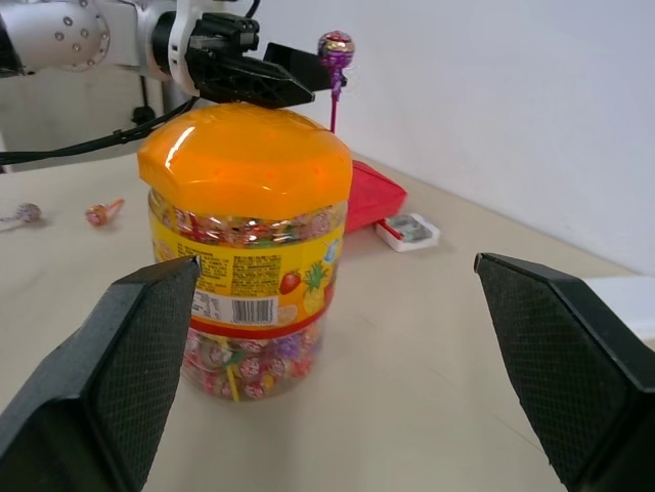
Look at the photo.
Measured from the camera, is pixel (259,100) farther than pixel (293,144)? yes
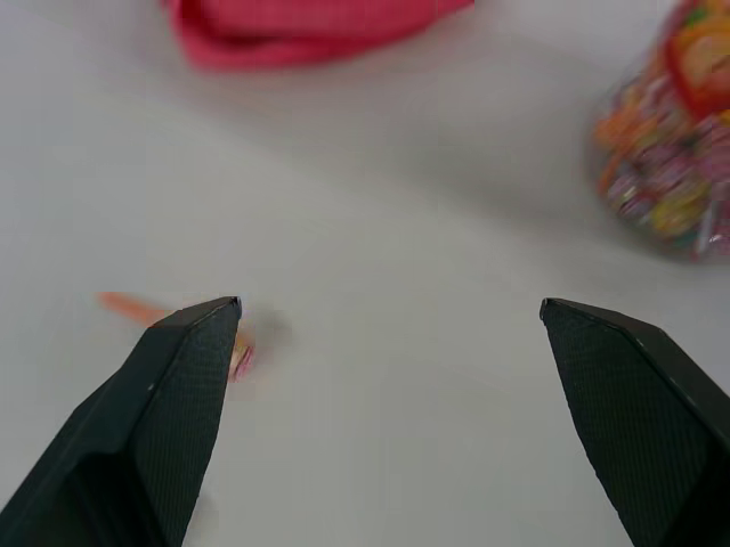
Measured from the camera, is pixel (407,34) farther than pixel (687,398)? yes
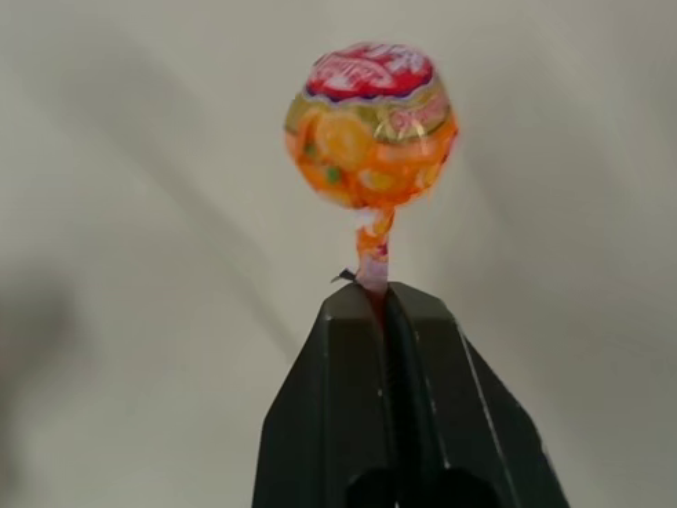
Measured from the camera, is pixel (368,163) farther than pixel (10,298)? no
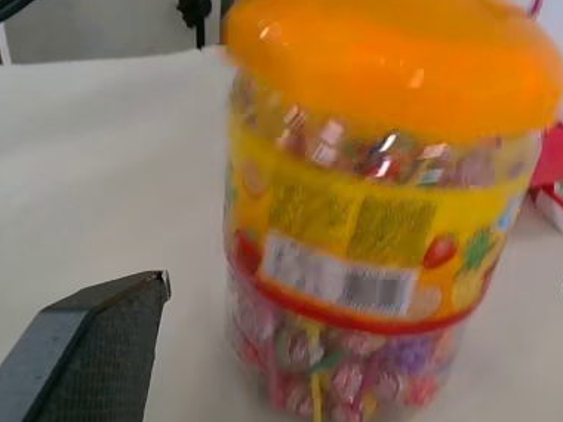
Measured from the camera, is pixel (52,325) farther than pixel (304,48)? no
